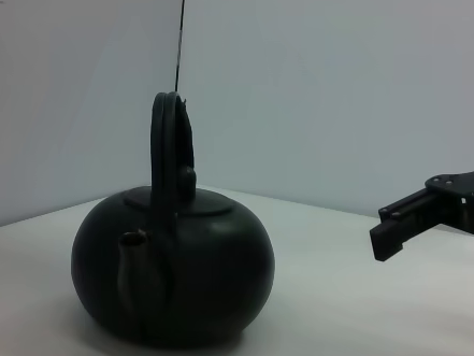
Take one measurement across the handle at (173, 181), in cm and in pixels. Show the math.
Physical size ≈ 8.8 cm
Endpoints: (173, 93), (173, 232)
Size in the image = 232 − 93 = 139 px
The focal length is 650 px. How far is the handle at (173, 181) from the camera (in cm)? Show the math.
Depth = focal length × physical size / size in the image = 650 × 8.8 / 139 = 41.2 cm
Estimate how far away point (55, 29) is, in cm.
64.2
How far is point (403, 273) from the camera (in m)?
0.586
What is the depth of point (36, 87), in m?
0.635
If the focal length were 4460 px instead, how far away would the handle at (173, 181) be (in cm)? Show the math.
Depth = focal length × physical size / size in the image = 4460 × 8.8 / 139 = 282.4 cm
